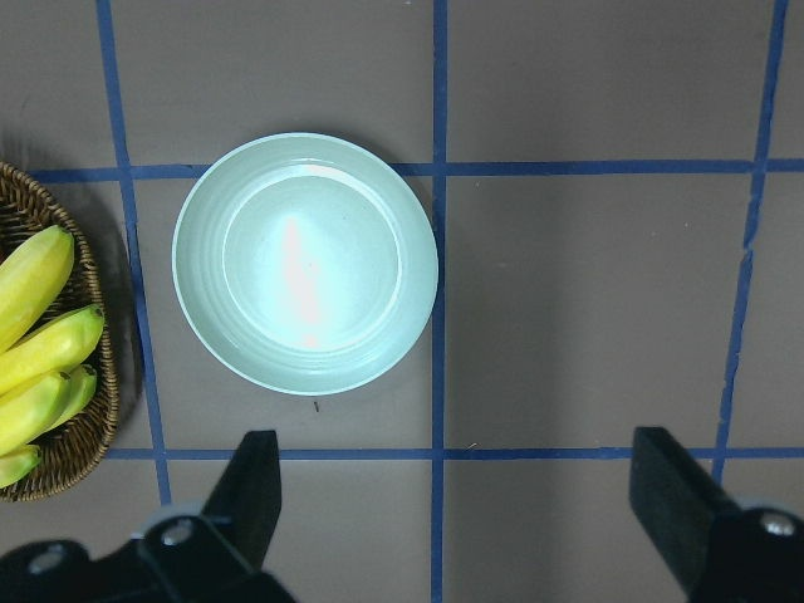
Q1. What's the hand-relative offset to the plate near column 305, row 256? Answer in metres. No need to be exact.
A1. left: 0.10, then up: 0.01, then forward: 0.30

